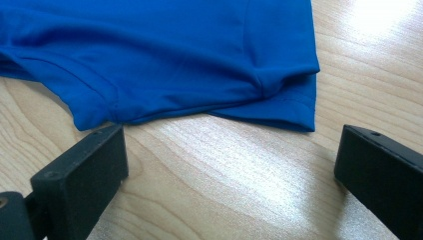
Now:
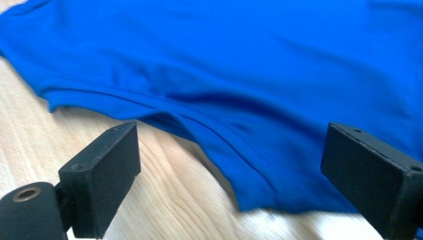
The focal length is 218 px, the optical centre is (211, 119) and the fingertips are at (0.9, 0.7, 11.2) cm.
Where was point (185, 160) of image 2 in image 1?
[34, 100]
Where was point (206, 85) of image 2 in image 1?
[49, 23]
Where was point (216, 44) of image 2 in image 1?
out of view
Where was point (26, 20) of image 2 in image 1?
out of view
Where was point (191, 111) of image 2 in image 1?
[37, 52]
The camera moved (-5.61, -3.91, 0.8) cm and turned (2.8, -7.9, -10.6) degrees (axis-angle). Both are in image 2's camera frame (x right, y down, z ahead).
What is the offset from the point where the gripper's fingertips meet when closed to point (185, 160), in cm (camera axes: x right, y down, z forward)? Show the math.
In image 1: (34, 100)
Lens distortion: small
With the camera's turn undone = (34, 100) rotated by (-2.8, 7.9, 10.6) degrees = (85, 85)
Shift in x = 85 - 185 = -100 px
Pixels from centre = 85 - 211 = -126 px
Depth = (focal length * move right - pixels from centre * move ahead) / shift = (218 * (-5.61) - (-126) * 0.8) / (-100) = (-1222.98 - (-100.8)) / (-100) = -1122.18 / (-100) = 11.2 cm
Right of the camera = (x - centre x) * depth / focal length = (185 - 211) * 11.2 / 218 = -1.3 cm
Down from the camera = (y - centre y) * depth / focal length = (160 - 119) * 11.2 / 218 = 2.1 cm
Offset = (right, down, depth) - fingertips = (-1.3, 2.1, 11.2) - (0.9, 0.7, 11.2) = (-2.2, 1.4, 0.0) cm
Would the fingertips close on that exact spot? maybe
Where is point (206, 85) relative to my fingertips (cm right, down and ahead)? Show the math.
In image 1: (49, 23)
Lens distortion: small
With the camera's turn undone = (49, 23) rotated by (-2.8, 7.9, 10.6) degrees = (111, 20)
Shift in x = 111 - 206 = -95 px
Pixels from centre = 111 - 211 = -100 px
Depth = (focal length * move right - pixels from centre * move ahead) / shift = (218 * (-5.61) - (-100) * 0.8) / (-95) = (-1222.98 - (-80)) / (-95) = -1142.98 / (-95) = 12.0 cm
Right of the camera = (x - centre x) * depth / focal length = (206 - 211) * 12.0 / 218 = -0.3 cm
Down from the camera = (y - centre y) * depth / focal length = (85 - 119) * 12.0 / 218 = -1.9 cm
Offset = (right, down, depth) - fingertips = (-0.3, -1.9, 12.0) - (0.9, 0.7, 11.2) = (-1.2, -2.6, 0.8) cm
Would the fingertips close on that exact spot? no
